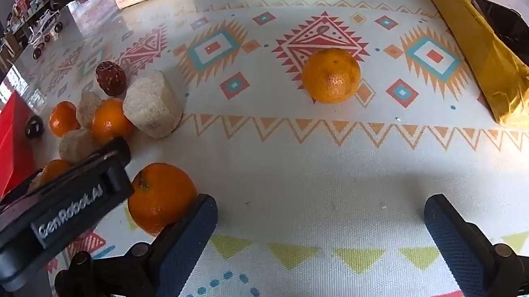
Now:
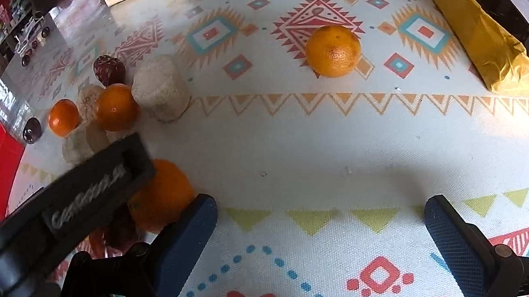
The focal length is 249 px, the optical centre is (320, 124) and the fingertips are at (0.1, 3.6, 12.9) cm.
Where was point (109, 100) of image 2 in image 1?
[101, 114]
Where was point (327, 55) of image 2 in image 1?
[323, 81]
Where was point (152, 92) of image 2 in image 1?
[140, 110]
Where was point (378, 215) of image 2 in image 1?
[361, 256]
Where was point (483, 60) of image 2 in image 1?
[493, 91]
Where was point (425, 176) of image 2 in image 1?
[418, 215]
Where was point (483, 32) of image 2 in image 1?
[495, 60]
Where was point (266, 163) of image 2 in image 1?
[251, 191]
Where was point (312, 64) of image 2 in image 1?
[308, 89]
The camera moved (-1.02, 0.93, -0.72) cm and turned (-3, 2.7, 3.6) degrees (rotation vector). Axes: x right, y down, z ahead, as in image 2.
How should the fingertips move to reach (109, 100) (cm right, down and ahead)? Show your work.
In image 1: (101, 114)
Lens distortion: too large to triangulate
Depth by eye ≈ 11.8 cm
Right of the camera ≈ -13.7 cm
Down from the camera ≈ -1.6 cm
Offset = (right, down, depth) − fingertips = (-13.7, -1.6, 11.8) − (0.1, 3.6, 12.9) = (-13.8, -5.2, -1.1) cm
Would closing now pinch that exact spot? no
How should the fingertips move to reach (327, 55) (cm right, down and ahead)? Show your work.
In image 1: (323, 81)
Lens distortion: small
Corrected for the turn = (323, 81) rotated by (3, -2.7, -3.6) degrees = (308, 68)
Parallax in x = 308 − 327 = -19 px
Pixels from centre = 308 − 320 = -12 px
Depth = (focal length × move right − pixels from centre × move ahead) / parallax = (249 × (-1.02) − (-12) × (-0.72)) / (-19) = (-253.98 − 8.64) / (-19) = -262.62 / (-19) = 13.8 cm
Right of the camera = (x − centre x) × depth / focal length = (327 − 320) × 13.8 / 249 = 0.4 cm
Down from the camera = (y − centre y) × depth / focal length = (55 − 124) × 13.8 / 249 = -3.8 cm
Offset = (right, down, depth) − fingertips = (0.4, -3.8, 13.8) − (0.1, 3.6, 12.9) = (0.3, -7.4, 0.9) cm
Would closing now pinch that exact spot? no
